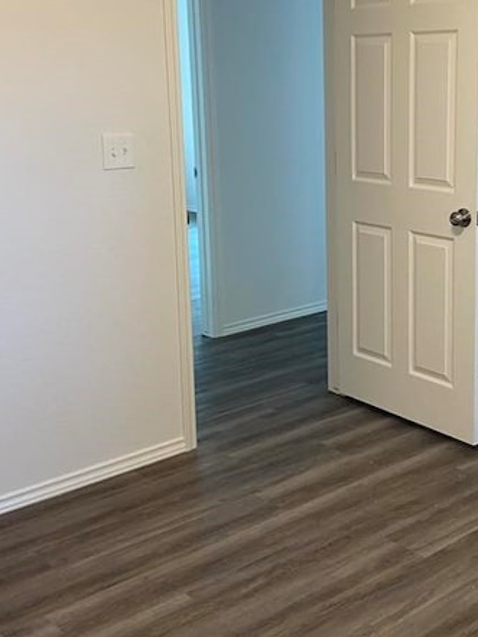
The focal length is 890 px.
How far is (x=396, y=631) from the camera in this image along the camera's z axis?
243 cm

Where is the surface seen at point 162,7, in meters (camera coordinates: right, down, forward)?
(-0.28, -1.12, 3.17)

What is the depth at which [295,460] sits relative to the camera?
3481 millimetres

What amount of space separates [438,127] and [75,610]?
6.74 ft

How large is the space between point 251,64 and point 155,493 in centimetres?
260

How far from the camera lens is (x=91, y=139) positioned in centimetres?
311

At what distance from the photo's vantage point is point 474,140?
10.4 ft

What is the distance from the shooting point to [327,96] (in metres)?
3.81

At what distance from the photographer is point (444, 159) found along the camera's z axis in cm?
330

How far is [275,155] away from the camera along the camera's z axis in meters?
5.09

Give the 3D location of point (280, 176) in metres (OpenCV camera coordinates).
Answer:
(0.24, -0.82, 5.14)

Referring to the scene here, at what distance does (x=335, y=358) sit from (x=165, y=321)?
95cm

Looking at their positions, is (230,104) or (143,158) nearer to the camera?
(143,158)

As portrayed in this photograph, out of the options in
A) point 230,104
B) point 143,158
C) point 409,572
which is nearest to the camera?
point 409,572

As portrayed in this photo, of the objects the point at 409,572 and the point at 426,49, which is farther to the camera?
the point at 426,49

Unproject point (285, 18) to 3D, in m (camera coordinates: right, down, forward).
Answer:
(0.26, -1.71, 4.95)

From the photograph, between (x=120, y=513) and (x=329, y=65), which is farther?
(x=329, y=65)

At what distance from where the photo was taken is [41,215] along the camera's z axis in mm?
3061

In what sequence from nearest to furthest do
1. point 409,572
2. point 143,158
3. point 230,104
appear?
point 409,572
point 143,158
point 230,104

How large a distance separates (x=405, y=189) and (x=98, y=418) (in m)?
1.46

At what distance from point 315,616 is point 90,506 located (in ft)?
3.34

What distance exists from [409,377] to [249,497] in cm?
90

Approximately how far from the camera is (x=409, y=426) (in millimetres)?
3718
